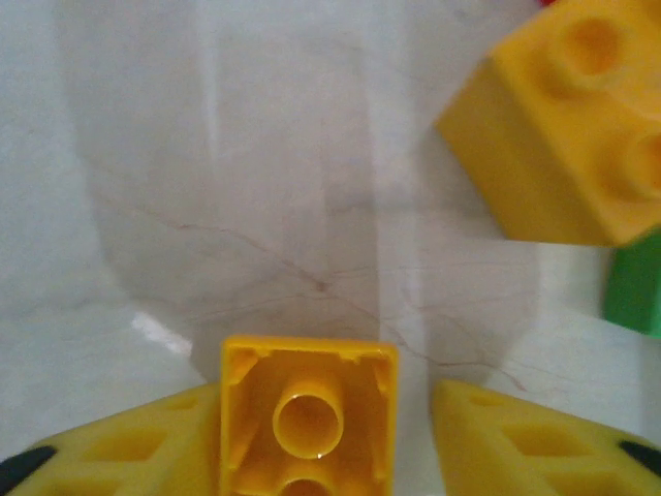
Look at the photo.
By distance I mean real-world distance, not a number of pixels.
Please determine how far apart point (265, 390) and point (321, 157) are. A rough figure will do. about 2 in
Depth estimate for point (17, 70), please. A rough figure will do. about 4 in
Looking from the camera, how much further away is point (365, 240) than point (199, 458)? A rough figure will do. about 1 in
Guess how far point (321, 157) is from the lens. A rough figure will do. about 4 in
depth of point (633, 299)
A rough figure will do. about 3 in
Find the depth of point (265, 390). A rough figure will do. about 3 in
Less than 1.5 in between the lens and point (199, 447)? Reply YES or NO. NO
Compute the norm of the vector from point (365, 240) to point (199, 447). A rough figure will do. about 2 in
